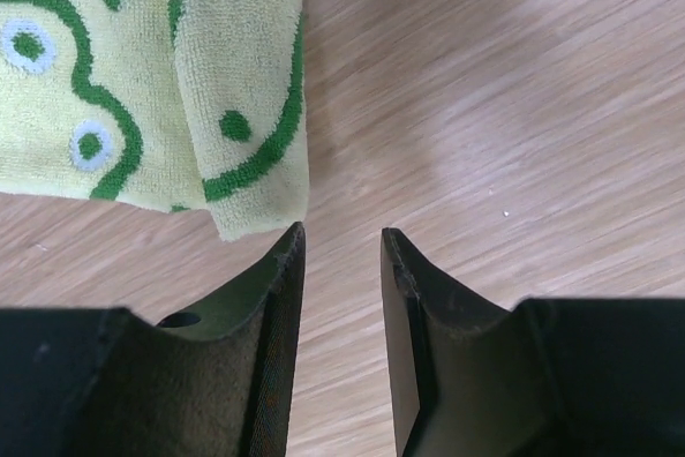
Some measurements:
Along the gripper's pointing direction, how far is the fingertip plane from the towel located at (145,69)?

About 0.069 meters.

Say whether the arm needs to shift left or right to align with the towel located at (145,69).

For the towel located at (145,69), it's left.

